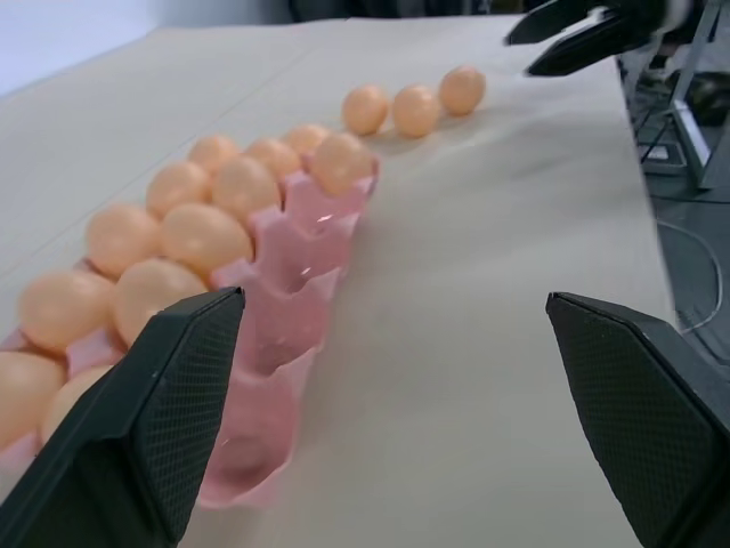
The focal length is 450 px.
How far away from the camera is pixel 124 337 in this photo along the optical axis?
16.2cm

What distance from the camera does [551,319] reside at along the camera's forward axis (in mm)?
103

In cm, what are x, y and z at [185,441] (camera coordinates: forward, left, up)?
(7.0, 2.8, -2.6)

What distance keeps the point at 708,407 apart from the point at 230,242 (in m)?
0.17

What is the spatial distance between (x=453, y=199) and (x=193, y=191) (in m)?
0.16

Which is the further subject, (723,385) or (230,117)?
(230,117)

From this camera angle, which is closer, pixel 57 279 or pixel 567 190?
pixel 57 279

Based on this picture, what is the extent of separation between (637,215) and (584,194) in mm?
33

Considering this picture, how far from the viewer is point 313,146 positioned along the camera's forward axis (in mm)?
277

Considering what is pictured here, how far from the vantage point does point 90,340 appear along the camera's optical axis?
0.16 meters

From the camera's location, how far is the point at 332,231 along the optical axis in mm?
218

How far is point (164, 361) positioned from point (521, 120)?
0.37 metres

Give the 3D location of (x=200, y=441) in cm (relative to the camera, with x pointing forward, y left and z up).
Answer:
(7.5, 2.8, -2.8)

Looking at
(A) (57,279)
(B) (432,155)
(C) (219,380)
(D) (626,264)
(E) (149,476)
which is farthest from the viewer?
(B) (432,155)

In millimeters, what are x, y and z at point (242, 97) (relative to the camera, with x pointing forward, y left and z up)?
(497, 135, 199)

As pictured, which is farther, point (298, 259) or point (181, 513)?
point (298, 259)

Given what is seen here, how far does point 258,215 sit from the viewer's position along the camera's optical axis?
0.21 meters

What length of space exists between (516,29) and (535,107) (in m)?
0.07

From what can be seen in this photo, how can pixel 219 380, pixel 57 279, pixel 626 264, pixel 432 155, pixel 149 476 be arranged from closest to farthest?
pixel 149 476 < pixel 219 380 < pixel 57 279 < pixel 626 264 < pixel 432 155

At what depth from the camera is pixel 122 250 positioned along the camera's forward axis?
0.19 metres

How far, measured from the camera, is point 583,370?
0.09 meters

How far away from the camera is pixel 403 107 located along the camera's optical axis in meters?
0.35

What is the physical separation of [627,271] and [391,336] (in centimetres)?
12.5
